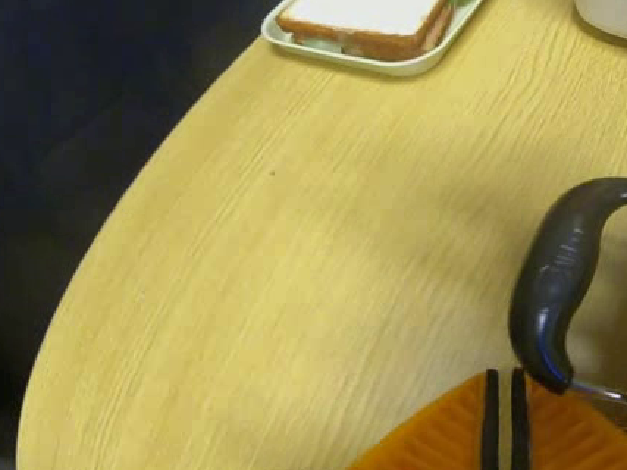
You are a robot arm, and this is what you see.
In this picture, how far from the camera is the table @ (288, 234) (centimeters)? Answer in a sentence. The table @ (288, 234) appears at a camera distance of 22.7 cm.
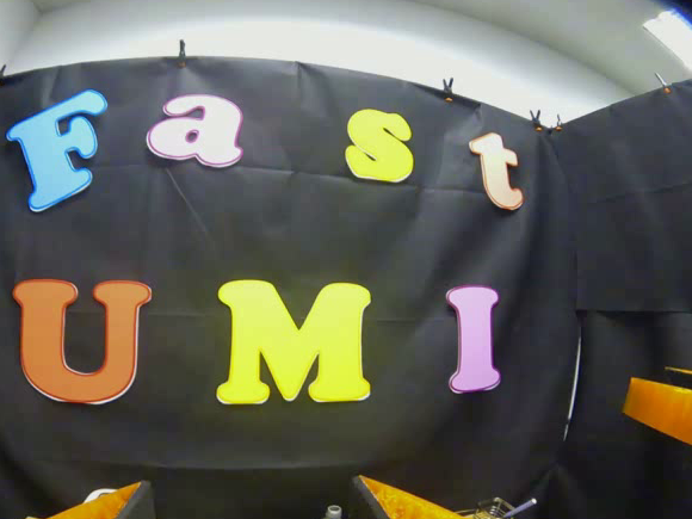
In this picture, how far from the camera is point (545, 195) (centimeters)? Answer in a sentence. Point (545, 195) appears at a camera distance of 98.7 cm.
